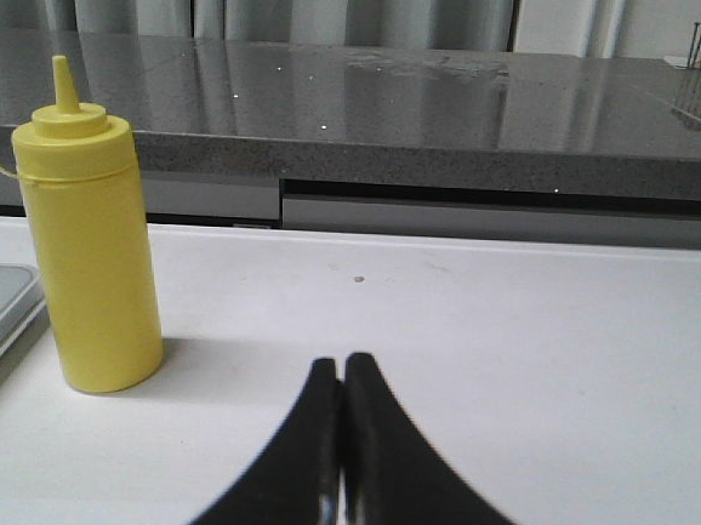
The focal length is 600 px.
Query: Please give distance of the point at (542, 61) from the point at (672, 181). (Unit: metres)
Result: 0.52
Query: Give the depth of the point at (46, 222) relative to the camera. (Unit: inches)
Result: 12
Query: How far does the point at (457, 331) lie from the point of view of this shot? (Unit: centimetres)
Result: 46
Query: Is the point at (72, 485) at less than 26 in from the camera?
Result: Yes
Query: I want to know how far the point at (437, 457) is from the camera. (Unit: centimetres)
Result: 8
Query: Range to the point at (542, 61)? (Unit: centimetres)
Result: 100
